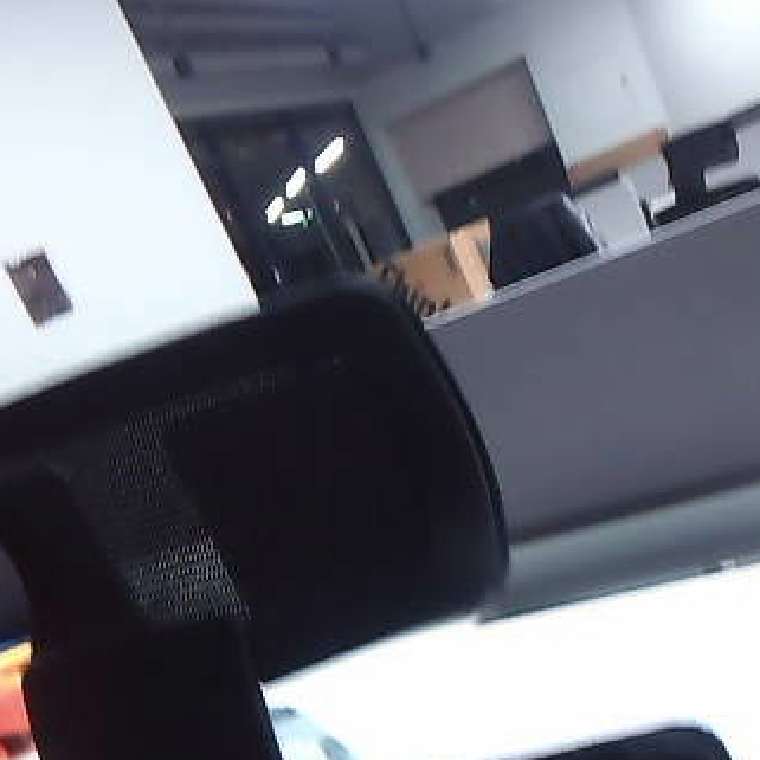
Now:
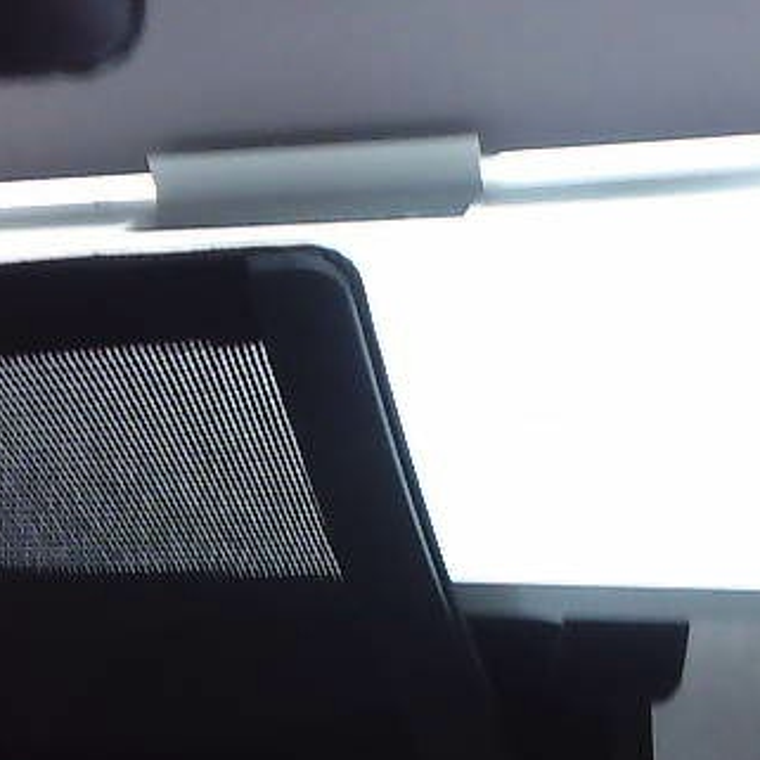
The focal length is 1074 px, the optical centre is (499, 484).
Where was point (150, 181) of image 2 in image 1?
hidden
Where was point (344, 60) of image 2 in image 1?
[641, 439]
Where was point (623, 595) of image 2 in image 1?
out of view
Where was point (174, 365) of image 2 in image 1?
out of view
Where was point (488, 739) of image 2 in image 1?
out of view
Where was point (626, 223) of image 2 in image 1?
out of view
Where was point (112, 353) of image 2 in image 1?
out of view
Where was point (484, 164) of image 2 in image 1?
out of view
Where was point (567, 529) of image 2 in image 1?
out of view
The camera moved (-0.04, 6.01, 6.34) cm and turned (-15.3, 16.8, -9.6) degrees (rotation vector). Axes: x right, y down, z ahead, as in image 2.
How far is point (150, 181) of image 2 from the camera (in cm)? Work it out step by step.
Match in image 1: hidden, so can't triangulate
Estimated depth ≈ 126.6 cm
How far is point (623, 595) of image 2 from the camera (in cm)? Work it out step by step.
Match in image 1: out of view, so can't triangulate
Estimated depth ≈ 55.5 cm
